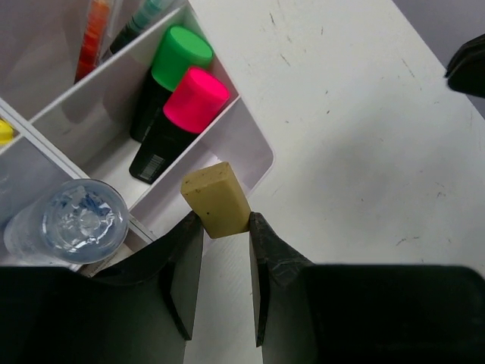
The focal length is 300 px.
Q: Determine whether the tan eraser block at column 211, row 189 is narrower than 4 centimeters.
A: Yes
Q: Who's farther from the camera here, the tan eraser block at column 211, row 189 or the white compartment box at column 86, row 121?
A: The white compartment box
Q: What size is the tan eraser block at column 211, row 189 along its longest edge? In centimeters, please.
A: 3.3 centimeters
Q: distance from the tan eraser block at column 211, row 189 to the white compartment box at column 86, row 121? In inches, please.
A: 3.3 inches
